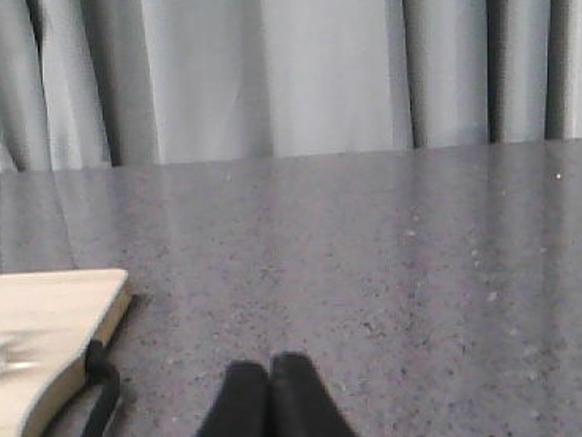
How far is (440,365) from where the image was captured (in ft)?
1.171

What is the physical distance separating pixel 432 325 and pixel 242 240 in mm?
179

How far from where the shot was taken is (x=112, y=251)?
530 mm

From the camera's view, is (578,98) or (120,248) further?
(578,98)

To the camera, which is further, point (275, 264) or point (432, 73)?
point (432, 73)

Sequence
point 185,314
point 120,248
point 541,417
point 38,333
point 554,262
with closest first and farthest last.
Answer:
point 541,417, point 38,333, point 185,314, point 554,262, point 120,248

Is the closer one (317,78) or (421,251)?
(421,251)

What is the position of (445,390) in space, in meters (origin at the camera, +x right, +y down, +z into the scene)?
(0.067, 0.074, 0.336)

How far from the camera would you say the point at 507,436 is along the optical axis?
30.3 centimetres

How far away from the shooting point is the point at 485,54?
2.382ft

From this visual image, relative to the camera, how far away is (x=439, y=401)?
32.9cm

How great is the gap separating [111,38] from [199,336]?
1.419 feet

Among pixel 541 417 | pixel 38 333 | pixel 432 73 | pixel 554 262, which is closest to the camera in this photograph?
pixel 541 417

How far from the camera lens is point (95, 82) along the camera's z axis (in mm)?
745

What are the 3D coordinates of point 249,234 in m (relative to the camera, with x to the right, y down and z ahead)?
(-0.029, 0.011, 0.546)

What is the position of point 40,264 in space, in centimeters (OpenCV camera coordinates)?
(-16.8, 3.1, 51.6)

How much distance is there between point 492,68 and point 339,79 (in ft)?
0.478

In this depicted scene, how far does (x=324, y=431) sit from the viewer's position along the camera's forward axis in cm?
9.1

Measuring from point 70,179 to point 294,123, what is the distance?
8.76 inches

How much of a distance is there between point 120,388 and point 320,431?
0.282 m

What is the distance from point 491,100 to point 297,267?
1.175 feet

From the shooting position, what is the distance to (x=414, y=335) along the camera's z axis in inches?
15.17

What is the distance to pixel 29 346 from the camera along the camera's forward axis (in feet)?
1.184
